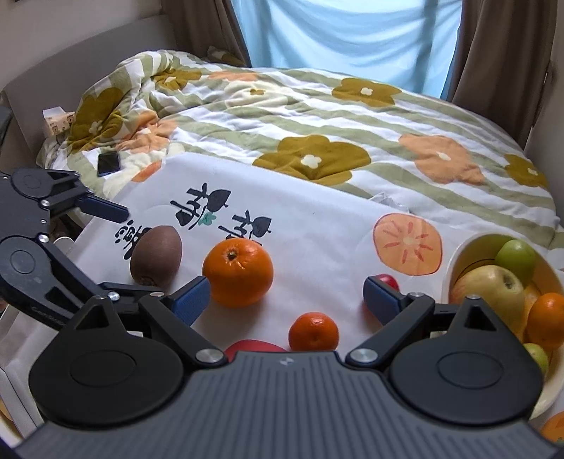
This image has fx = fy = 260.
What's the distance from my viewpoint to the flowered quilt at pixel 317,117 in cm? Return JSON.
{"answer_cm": 83.8}
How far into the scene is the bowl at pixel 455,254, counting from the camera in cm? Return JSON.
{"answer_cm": 20.1}
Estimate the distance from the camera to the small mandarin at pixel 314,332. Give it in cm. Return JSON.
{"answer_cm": 17.0}
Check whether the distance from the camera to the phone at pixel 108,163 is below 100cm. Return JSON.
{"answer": true}
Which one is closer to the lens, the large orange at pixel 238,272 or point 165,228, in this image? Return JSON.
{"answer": "large orange at pixel 238,272"}
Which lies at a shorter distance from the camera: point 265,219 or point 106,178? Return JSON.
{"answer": "point 265,219"}
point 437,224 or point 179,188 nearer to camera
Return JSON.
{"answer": "point 437,224"}
